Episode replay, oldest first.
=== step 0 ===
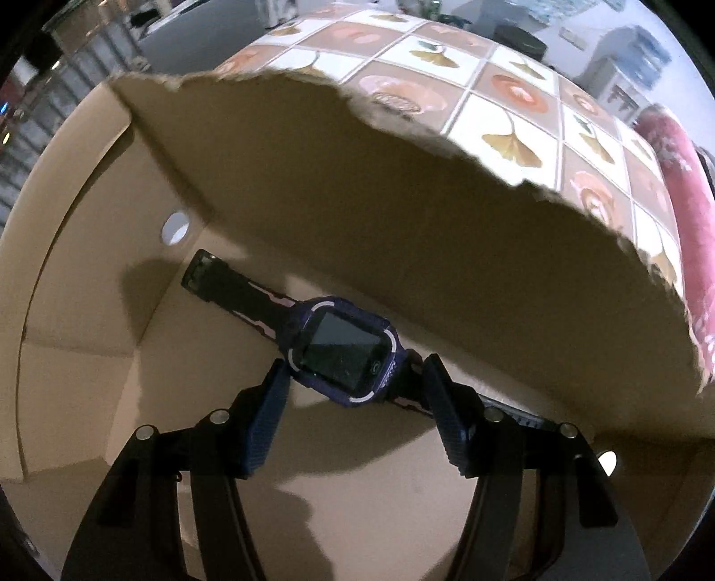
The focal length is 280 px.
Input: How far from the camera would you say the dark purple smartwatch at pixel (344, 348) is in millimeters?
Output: Around 108 millimetres
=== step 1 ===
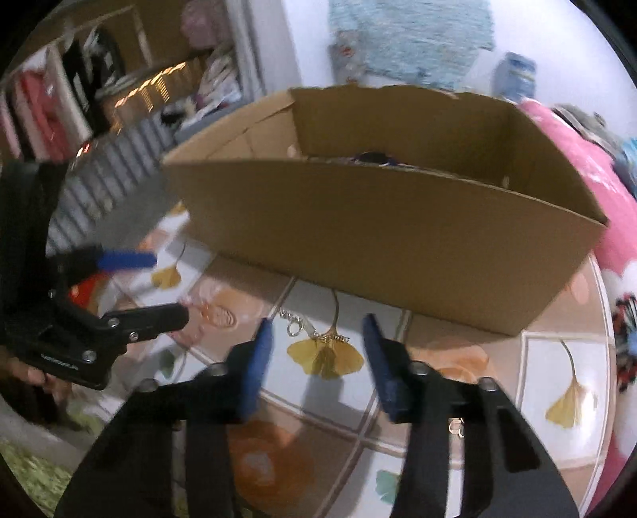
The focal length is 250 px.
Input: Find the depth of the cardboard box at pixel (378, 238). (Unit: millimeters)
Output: Around 123 millimetres
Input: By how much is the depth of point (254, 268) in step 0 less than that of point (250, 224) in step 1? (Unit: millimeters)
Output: 26 millimetres
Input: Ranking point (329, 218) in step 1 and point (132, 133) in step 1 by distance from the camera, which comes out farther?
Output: Point (132, 133) in step 1
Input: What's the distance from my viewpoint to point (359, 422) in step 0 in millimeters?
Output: Around 125 millimetres
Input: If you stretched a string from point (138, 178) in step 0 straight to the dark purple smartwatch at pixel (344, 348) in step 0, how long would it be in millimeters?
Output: Around 130 millimetres
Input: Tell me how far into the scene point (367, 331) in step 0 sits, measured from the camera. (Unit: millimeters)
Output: Around 109 millimetres
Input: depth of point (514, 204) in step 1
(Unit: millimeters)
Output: Around 69 millimetres
